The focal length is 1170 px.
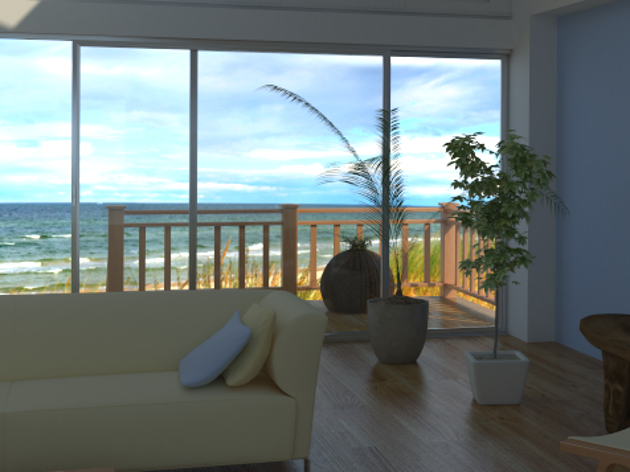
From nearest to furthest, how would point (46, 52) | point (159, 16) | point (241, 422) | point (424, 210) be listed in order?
1. point (241, 422)
2. point (159, 16)
3. point (424, 210)
4. point (46, 52)

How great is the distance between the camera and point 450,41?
7.91 m

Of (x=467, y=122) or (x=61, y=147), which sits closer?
(x=467, y=122)

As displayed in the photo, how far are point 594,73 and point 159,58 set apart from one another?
2777mm

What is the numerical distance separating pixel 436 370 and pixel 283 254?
1485mm

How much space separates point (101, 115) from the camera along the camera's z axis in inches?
299

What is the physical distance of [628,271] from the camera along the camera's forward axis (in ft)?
22.2

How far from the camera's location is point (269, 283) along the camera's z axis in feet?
25.8

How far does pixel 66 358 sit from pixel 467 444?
1768mm

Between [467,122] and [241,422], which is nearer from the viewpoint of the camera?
[241,422]

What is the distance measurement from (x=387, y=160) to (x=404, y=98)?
0.86 meters

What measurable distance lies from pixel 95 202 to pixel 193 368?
121 inches

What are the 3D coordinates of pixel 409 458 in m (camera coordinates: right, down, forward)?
(0.40, 0.94, 5.02)

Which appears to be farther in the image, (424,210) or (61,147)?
(61,147)

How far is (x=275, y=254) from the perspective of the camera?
7862 millimetres

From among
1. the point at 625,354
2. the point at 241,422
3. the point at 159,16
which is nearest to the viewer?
the point at 241,422

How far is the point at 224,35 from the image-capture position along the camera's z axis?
25.0 ft

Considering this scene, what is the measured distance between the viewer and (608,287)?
7044 mm

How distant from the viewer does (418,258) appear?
26.6 feet

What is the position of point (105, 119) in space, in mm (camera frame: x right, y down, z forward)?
(-1319, -742, 7589)

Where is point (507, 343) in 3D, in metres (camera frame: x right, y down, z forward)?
(1.29, 0.72, 7.84)

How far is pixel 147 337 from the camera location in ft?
17.2

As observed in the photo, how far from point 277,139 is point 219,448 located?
3.45 meters
